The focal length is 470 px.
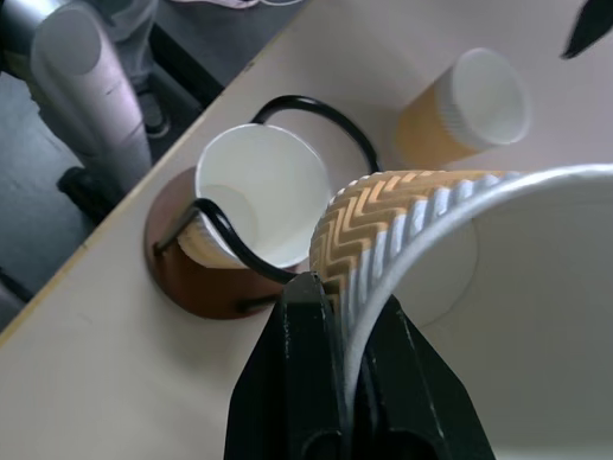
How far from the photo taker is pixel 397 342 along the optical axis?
0.219 ft

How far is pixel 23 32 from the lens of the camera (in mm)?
328

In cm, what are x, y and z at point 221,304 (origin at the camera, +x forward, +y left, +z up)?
(29.4, 5.4, -4.7)

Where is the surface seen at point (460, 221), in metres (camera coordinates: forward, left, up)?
(0.066, -0.021, 0.001)

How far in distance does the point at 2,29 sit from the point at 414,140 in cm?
31.5

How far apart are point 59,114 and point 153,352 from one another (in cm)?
27.3

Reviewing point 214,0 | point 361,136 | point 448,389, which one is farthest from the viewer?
point 214,0

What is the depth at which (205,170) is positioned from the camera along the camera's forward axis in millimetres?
230

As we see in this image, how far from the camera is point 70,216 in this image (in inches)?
38.57

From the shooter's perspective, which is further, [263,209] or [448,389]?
[263,209]

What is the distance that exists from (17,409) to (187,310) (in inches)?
4.17

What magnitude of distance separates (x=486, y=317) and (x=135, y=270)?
21.6 cm

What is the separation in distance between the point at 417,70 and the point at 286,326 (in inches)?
15.57

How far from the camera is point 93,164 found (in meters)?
0.540

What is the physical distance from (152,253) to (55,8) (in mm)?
207

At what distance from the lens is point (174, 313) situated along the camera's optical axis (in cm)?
28.8

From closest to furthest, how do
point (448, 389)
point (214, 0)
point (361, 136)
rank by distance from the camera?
point (448, 389) → point (361, 136) → point (214, 0)

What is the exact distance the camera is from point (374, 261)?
0.069 metres

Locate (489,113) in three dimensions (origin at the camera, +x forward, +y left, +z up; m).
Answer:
(0.349, -0.132, 0.085)

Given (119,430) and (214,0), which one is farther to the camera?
(214,0)

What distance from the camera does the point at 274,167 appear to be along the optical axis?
0.795ft

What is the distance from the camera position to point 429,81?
0.422 metres
